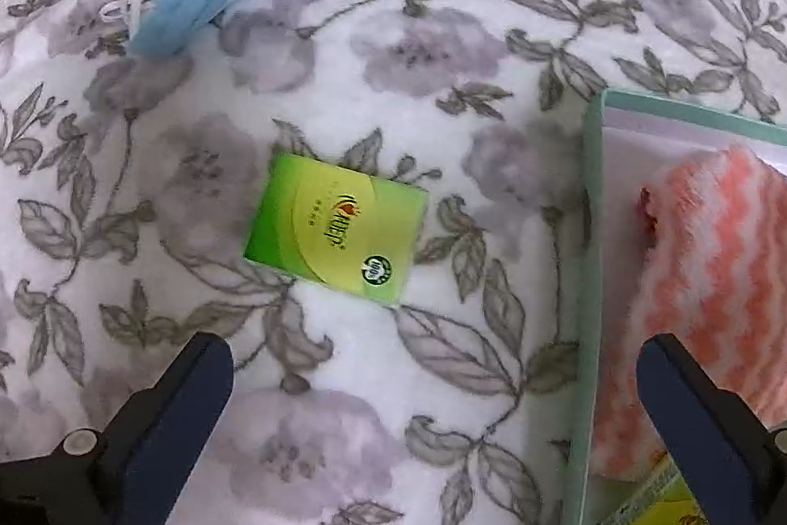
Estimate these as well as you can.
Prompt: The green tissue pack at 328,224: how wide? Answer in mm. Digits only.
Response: 62

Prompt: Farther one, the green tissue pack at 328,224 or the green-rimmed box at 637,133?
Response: green-rimmed box

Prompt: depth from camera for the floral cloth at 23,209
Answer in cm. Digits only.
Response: 19.9

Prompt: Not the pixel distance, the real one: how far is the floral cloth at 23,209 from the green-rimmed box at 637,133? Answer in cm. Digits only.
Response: 32.4

